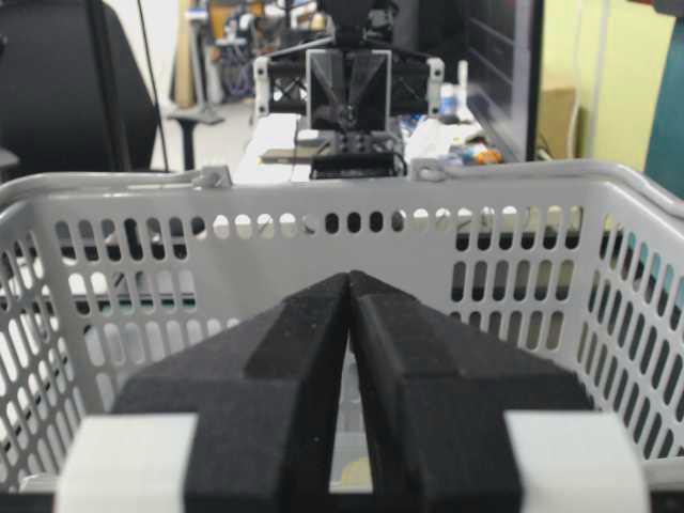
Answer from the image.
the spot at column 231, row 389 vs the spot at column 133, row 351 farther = the spot at column 133, row 351
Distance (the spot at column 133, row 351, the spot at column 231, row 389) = 382 mm
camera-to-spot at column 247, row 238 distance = 418 mm
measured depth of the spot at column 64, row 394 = 422 mm
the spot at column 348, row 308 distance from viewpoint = 143 mm
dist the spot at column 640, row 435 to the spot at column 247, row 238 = 247 mm
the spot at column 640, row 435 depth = 375 mm
